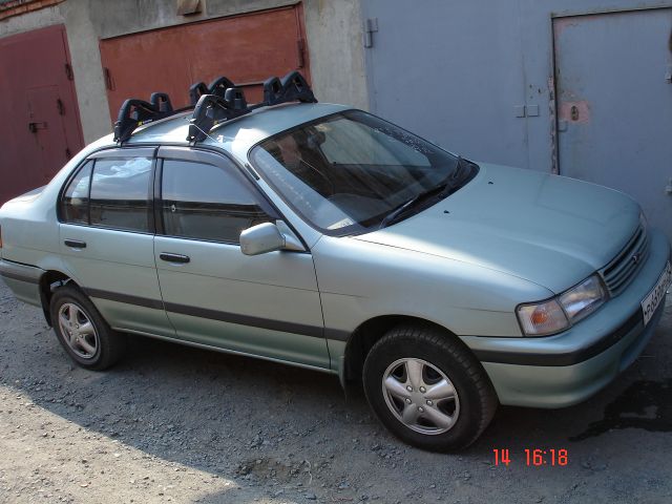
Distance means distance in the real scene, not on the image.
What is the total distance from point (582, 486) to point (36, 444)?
10.0ft

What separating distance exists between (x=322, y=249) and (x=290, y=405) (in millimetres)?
1186

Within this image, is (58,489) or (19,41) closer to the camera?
(58,489)

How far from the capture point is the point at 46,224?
5.23m

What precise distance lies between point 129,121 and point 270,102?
0.91 m

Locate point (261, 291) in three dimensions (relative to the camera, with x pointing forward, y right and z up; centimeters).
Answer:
(414, -40, -21)

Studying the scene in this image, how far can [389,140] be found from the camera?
4.89 metres

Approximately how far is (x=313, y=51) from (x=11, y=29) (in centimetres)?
578

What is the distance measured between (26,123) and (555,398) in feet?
33.8

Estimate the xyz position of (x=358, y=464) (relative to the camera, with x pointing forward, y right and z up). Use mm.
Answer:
(3922, 114, -1076)

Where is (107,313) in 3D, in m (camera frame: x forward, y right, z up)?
(5.06, -1.49, -0.40)

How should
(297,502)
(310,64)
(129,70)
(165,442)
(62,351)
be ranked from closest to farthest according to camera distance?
1. (297,502)
2. (165,442)
3. (62,351)
4. (310,64)
5. (129,70)

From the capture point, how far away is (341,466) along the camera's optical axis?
3.94 meters

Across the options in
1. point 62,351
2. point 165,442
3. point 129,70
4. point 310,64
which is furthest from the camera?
point 129,70

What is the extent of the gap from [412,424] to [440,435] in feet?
0.52

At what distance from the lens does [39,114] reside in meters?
11.5

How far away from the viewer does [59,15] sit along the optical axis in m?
10.6

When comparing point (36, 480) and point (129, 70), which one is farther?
point (129, 70)

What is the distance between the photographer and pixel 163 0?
9.18 meters

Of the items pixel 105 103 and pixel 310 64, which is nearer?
pixel 310 64

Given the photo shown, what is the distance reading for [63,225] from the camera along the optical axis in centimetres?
514

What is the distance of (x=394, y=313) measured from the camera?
3.70 meters

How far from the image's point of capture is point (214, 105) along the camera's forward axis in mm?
4613
